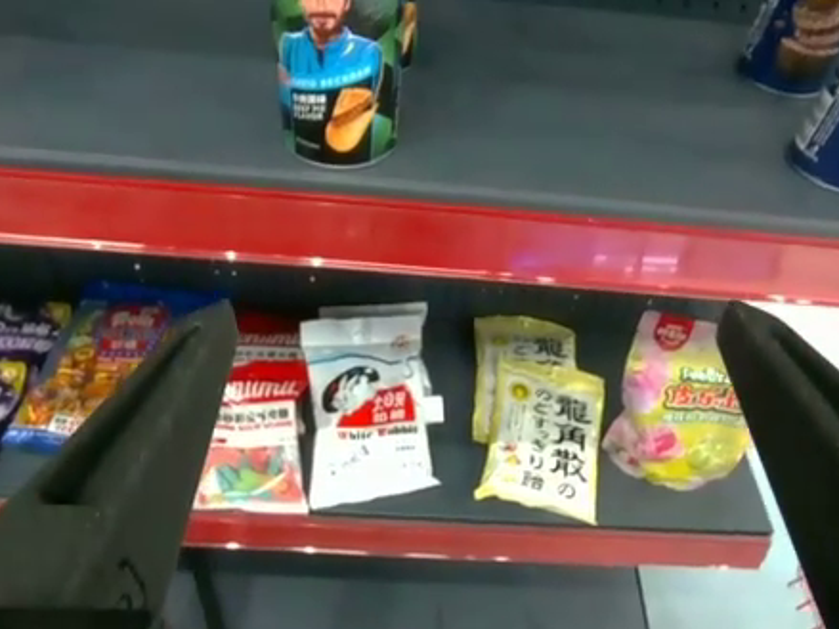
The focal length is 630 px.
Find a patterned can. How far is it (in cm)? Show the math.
Location: (337, 35)
Endpoints: (281, 84), (398, 84)
Size in the image = 398 - 281 = 117 px
Actual size ≈ 6.0 cm
Distance from the camera = focal length · actual size / size in the image = 630 · 6.0 / 117 = 32.3 cm
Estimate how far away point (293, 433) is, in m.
0.680
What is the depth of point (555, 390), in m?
0.754
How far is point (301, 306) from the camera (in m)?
0.816
